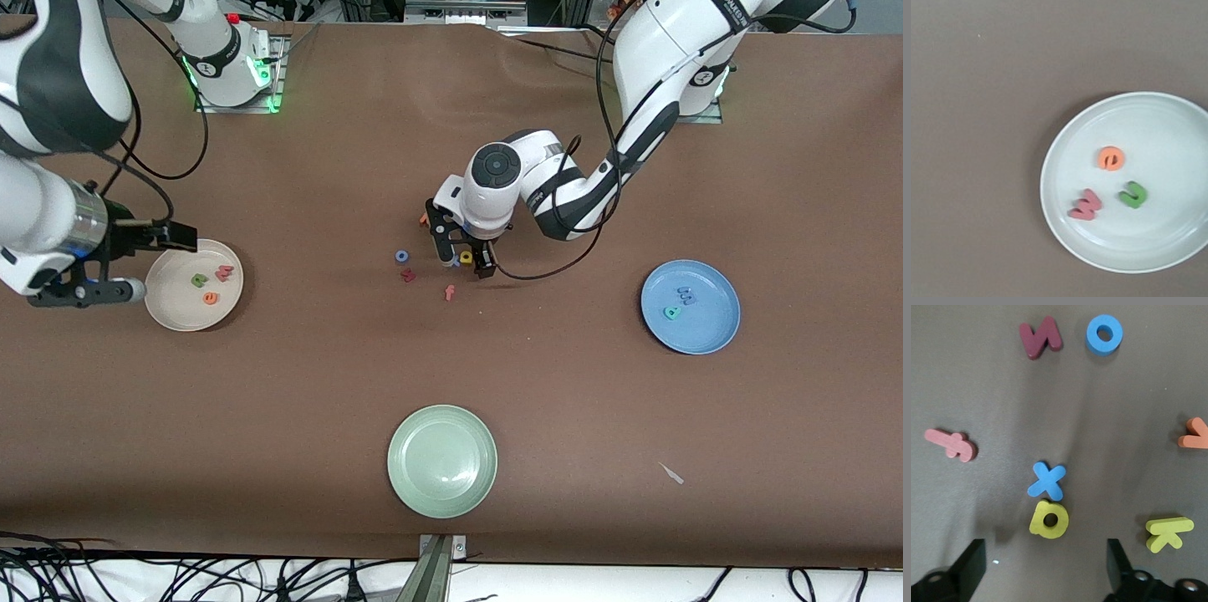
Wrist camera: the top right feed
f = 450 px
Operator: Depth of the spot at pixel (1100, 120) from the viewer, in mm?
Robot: 454 millimetres
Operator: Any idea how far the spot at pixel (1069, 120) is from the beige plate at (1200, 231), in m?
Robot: 0.183 metres
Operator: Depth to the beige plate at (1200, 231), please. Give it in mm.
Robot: 483 millimetres
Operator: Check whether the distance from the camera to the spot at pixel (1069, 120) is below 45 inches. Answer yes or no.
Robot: Yes
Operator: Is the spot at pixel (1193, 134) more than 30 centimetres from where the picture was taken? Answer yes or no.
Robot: Yes
